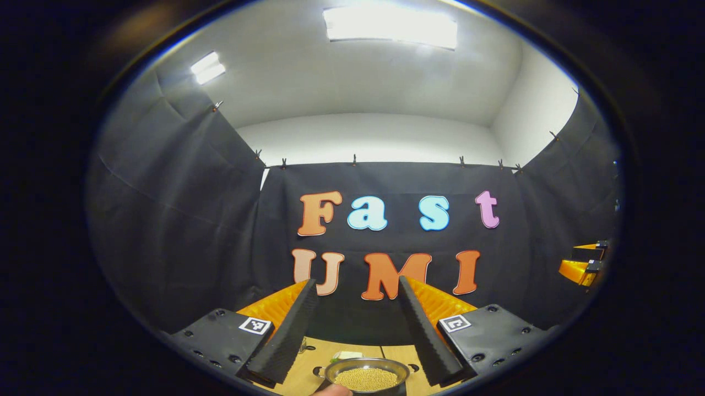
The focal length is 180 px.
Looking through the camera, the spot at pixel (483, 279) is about 0.70 metres away.
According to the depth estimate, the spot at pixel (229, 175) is 0.84 metres from the camera.
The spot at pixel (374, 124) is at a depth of 2.33 metres.
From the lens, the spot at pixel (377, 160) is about 1.26 metres away.
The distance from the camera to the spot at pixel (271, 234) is 1.01 metres.
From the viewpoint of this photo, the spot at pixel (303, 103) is 2.28 metres away.
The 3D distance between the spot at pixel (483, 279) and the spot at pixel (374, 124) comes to 2.44 metres.
